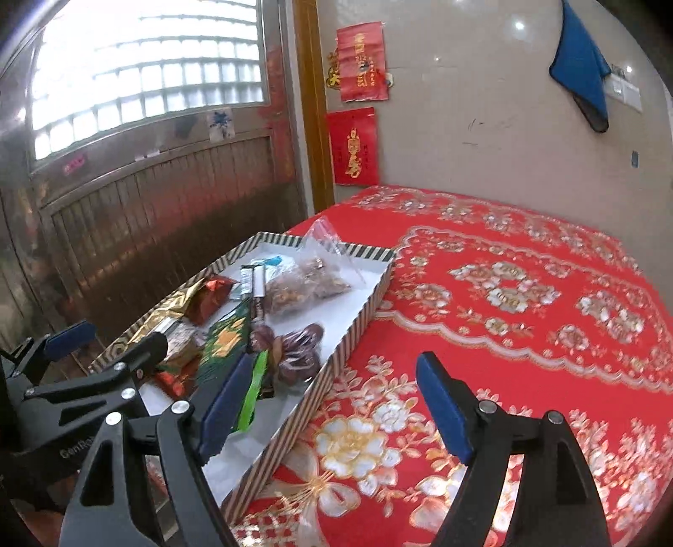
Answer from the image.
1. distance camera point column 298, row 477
14.0 centimetres
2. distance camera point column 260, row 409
18.8 centimetres
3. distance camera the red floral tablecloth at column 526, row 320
23.8 centimetres
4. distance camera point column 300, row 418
16.1 centimetres
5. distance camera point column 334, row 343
24.4 centimetres
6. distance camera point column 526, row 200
55.1 centimetres
